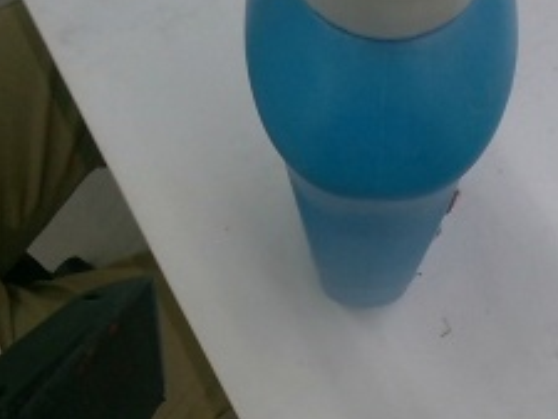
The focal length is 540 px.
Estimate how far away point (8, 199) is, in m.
0.428
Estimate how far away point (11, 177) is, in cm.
42.7
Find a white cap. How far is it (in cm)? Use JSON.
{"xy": [388, 3], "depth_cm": 7.9}
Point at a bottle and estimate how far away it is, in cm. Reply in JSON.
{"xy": [380, 45], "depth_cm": 8.7}
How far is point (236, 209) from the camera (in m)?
0.263
